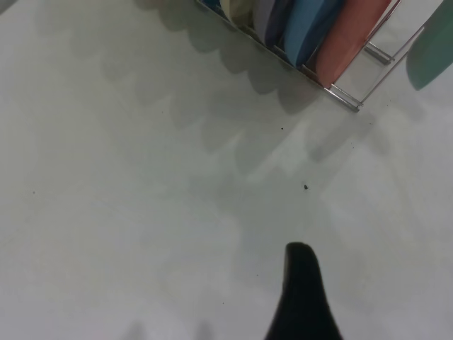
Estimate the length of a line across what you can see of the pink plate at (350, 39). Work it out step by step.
Actual size: about 3.1 cm
Opposite edges: (331, 27), (362, 46)
Size in pixels = sqrt((362 - 331)^2 + (46 - 27)^2) = 36 px
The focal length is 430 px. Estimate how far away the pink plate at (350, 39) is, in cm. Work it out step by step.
Distance from the camera = focal length * actual size / size in pixels = 430 * 3.1 / 36 = 37.0 cm
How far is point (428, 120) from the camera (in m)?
0.507
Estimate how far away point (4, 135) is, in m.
0.374
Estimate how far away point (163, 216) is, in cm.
38.4
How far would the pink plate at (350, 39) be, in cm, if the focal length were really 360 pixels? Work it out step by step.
Distance from the camera = focal length * actual size / size in pixels = 360 * 3.1 / 36 = 31.0 cm
